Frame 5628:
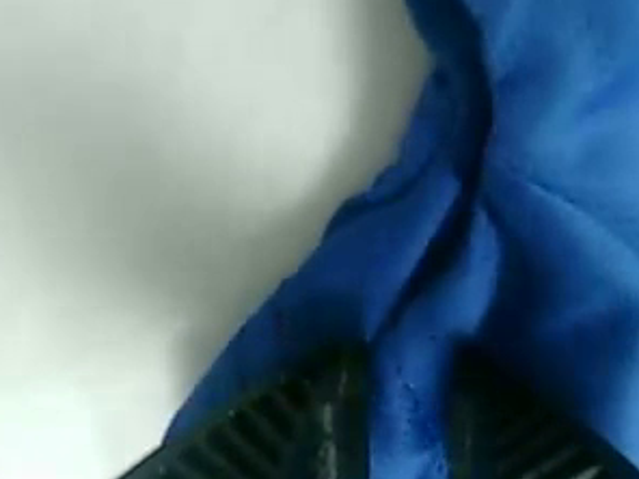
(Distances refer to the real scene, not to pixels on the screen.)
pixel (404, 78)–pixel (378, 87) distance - 0.3 centimetres
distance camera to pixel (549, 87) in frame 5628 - 11.4 centimetres
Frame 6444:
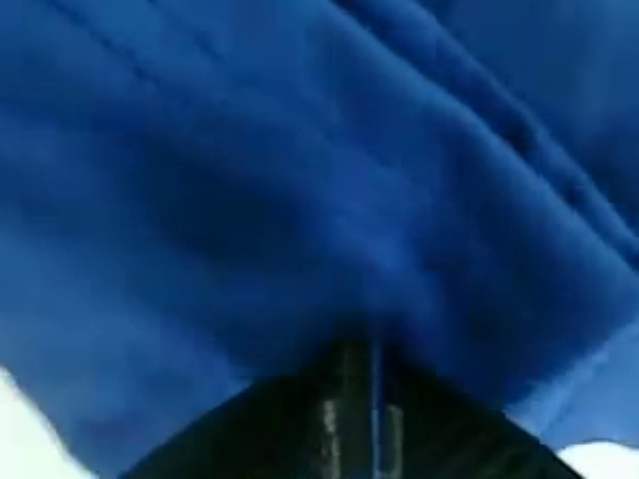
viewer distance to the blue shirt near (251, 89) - 12.6 centimetres
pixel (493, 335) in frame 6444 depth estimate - 13.6 centimetres
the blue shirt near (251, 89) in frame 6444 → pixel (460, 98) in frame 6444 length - 2.7 centimetres
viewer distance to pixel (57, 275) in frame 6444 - 14.4 centimetres
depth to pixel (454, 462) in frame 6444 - 10.8 centimetres
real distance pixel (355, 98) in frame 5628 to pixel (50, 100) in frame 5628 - 3.5 centimetres
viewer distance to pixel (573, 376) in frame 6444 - 13.3 centimetres
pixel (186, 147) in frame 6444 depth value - 13.2 centimetres
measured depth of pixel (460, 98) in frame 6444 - 12.3 centimetres
